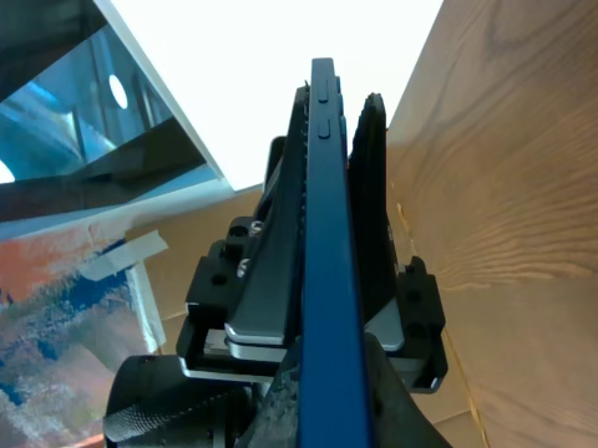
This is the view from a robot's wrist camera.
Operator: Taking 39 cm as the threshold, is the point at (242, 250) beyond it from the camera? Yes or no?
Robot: No
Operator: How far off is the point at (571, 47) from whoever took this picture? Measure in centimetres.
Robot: 31.3 cm
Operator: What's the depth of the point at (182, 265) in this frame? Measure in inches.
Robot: 34.6 in
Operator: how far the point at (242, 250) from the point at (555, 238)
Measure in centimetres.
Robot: 37.4 cm
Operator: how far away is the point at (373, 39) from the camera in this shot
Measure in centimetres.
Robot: 51.5 cm
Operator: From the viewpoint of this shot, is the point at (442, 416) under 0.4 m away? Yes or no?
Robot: No
